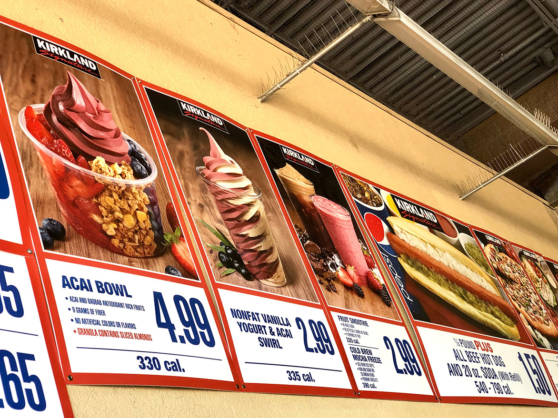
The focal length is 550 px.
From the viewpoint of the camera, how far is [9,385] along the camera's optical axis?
141 cm

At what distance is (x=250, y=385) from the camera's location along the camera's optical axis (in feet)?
6.63

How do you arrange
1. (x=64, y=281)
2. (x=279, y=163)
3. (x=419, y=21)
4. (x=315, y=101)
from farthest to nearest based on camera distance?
1. (x=419, y=21)
2. (x=315, y=101)
3. (x=279, y=163)
4. (x=64, y=281)

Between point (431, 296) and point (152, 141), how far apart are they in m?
2.06

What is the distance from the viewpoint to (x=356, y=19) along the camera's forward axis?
14.7ft

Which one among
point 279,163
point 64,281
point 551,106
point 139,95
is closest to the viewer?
point 64,281

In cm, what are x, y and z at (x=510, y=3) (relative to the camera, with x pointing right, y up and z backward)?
(223, 199, -529)

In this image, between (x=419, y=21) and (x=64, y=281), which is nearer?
(x=64, y=281)

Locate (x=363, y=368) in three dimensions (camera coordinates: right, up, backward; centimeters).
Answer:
(39, -75, -256)

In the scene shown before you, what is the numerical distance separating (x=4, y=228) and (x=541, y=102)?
6.72 m

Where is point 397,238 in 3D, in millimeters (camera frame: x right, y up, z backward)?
(799, -202, -3685)

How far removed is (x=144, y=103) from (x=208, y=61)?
0.76 metres

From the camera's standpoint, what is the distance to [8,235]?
5.41 feet

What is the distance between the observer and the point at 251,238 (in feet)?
8.36

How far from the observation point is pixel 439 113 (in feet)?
21.1

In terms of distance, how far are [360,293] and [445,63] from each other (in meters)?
1.65

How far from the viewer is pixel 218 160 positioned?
2.72 meters

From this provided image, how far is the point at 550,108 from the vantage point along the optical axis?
22.3 ft

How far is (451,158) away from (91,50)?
3920 millimetres

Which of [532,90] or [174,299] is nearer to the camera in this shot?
[174,299]

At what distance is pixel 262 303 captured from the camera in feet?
7.59

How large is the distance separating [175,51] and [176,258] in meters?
1.40

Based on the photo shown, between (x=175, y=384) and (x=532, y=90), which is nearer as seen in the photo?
(x=175, y=384)
